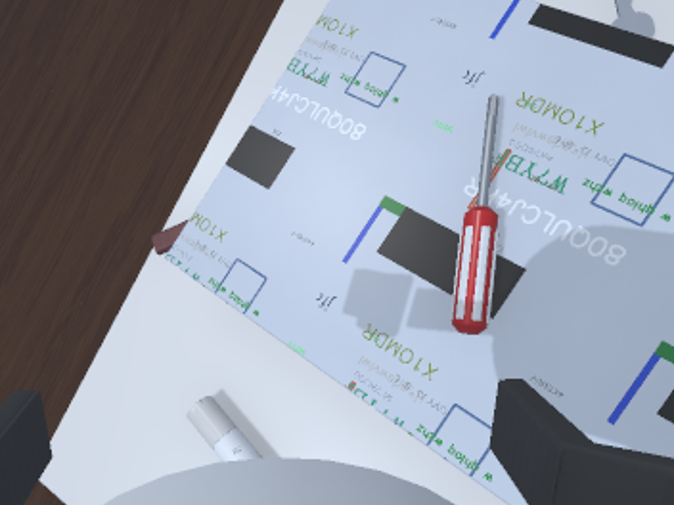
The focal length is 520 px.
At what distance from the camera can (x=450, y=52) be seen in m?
0.269

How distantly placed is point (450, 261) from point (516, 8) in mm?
126

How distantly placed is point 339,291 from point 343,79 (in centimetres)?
11.3

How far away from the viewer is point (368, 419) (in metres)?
0.313

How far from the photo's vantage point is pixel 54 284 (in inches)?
57.94

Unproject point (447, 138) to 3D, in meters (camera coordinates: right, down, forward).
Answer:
(0.051, -0.053, 0.258)

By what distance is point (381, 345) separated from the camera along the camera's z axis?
0.239 meters

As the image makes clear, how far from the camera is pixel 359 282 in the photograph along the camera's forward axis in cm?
25.0

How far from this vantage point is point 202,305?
14.08 inches

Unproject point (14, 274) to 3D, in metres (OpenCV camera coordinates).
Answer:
(-1.019, 0.069, 1.517)

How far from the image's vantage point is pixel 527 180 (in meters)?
0.245

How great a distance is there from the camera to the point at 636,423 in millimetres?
211
